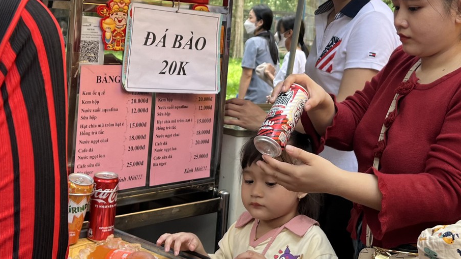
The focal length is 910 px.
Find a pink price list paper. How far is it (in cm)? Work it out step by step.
Location: (112, 126)
Edge pixels: (97, 65), (125, 188)
Apparent size = √((125 - 97)² + (188 - 65)²) = 126 px
Actual size ≈ 27.8 cm
Depth = focal length · actual size / apparent size = 910 · 27.8 / 126 = 200.8 cm
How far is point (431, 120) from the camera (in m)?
1.814
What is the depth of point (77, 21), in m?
1.933
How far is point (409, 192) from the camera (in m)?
1.698
